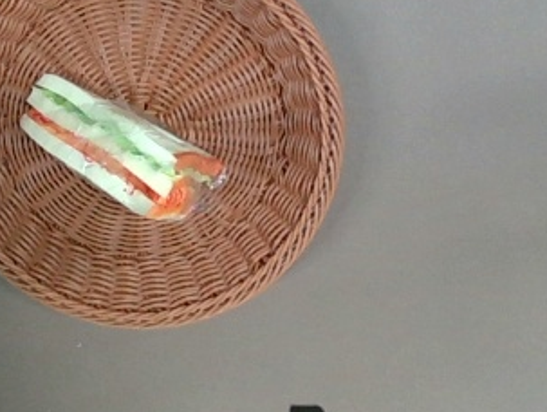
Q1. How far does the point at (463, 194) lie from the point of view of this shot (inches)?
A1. I'd estimate 23.1 inches.

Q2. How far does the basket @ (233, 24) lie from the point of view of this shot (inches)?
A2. I'd estimate 20.3 inches.

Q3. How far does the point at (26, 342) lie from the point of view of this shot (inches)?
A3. I'd estimate 23.1 inches.

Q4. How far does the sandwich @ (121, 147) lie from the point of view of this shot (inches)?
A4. I'd estimate 17.4 inches.

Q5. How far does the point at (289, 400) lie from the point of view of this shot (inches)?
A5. I'd estimate 24.9 inches.

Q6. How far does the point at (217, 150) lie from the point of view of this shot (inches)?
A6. I'd estimate 21.2 inches.

